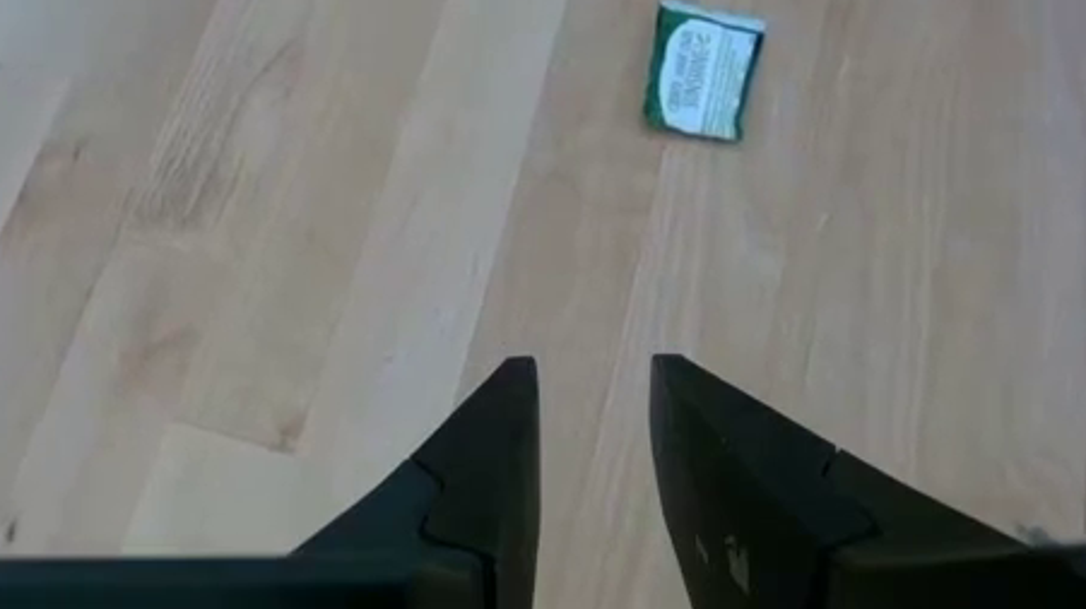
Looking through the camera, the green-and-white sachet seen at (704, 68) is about 10.9 inches away.
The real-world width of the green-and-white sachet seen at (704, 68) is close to 1.4 inches.
